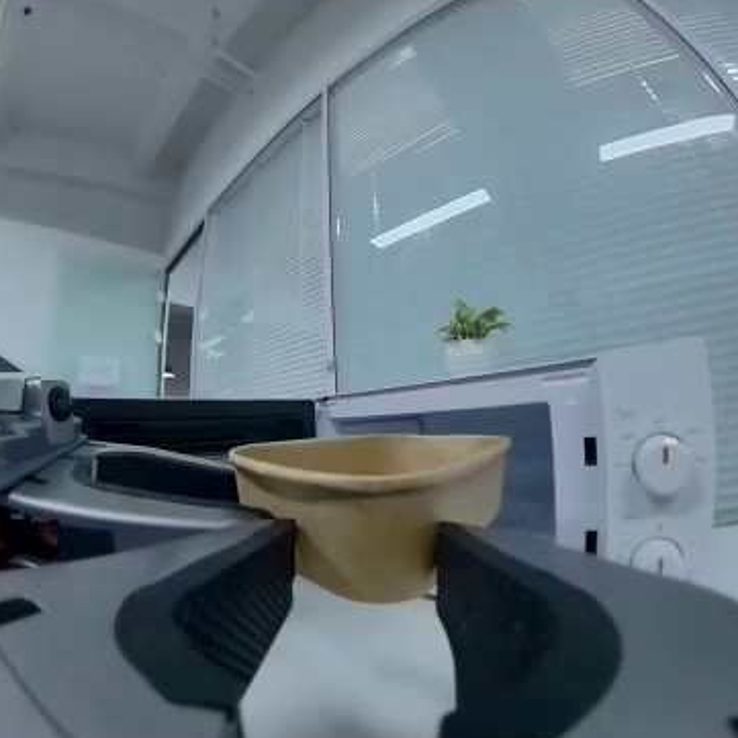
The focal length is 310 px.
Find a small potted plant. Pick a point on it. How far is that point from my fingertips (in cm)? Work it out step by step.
Where the fingertips would meet: pixel (336, 517), depth ≈ 10.7 cm
Small potted plant: pixel (467, 352), depth ≈ 32.8 cm
Forward = object depth - fingertip depth = 32.8 - 10.7 = 22.1 cm
Right of the fingertips ≈ 12.9 cm
Down from the fingertips ≈ -7.5 cm
Distance = √(forward² + right² + down²) = √(22.1² + 12.9² + (-7.5)²) = 26.7 cm
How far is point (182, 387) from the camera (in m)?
2.213
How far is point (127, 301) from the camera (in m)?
2.087
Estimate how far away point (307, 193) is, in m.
1.032
